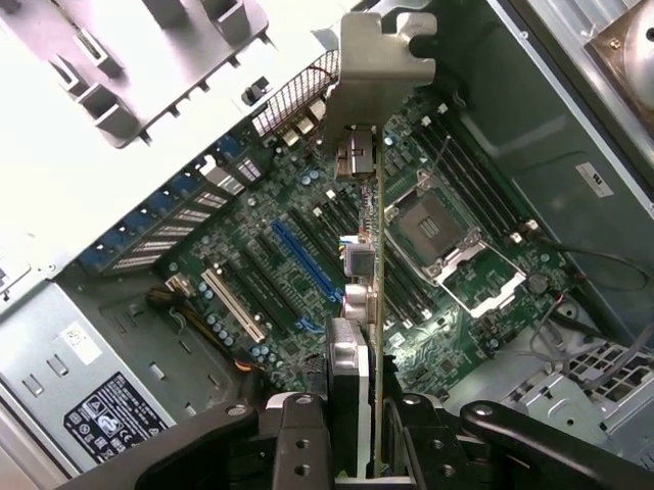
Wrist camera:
dist the surface at (x=228, y=81) to the surface at (x=105, y=70) = 0.117 m
nearer of the surface at (x=105, y=70) and the surface at (x=398, y=55) = the surface at (x=398, y=55)
true distance the surface at (x=398, y=55) to the surface at (x=637, y=400) = 0.382 m
spatial distance the surface at (x=362, y=441) to the surface at (x=125, y=394) = 0.196 m
the surface at (x=637, y=400) observed depth = 0.336 m
camera depth of the surface at (x=164, y=94) = 0.405 m
the surface at (x=228, y=81) z distance from camera = 0.410 m
